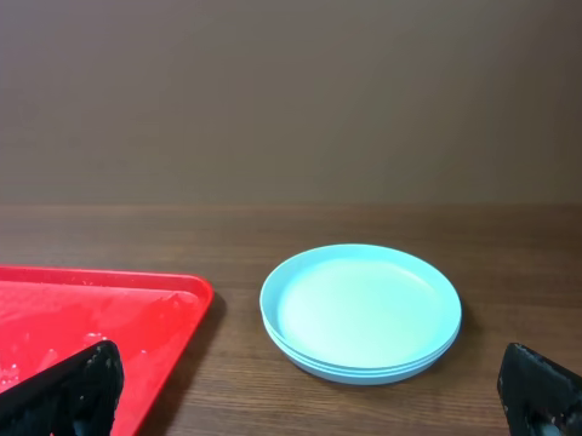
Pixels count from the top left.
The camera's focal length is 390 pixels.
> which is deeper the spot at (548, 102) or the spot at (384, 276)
the spot at (548, 102)
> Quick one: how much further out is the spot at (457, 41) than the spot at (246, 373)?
0.171 m
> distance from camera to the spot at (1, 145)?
0.683 m
